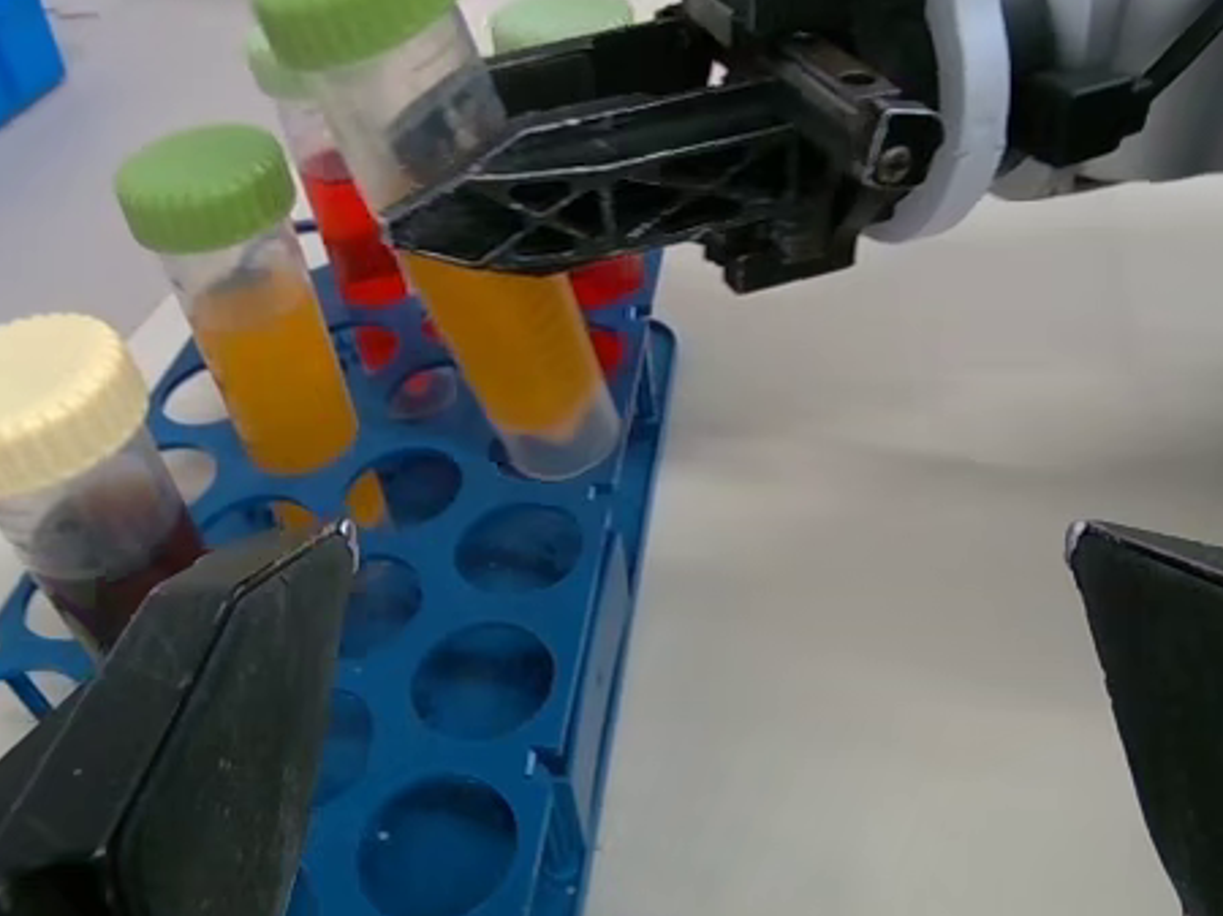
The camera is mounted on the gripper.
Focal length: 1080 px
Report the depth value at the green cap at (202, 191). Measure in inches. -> 8.1
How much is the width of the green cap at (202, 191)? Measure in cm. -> 3.2
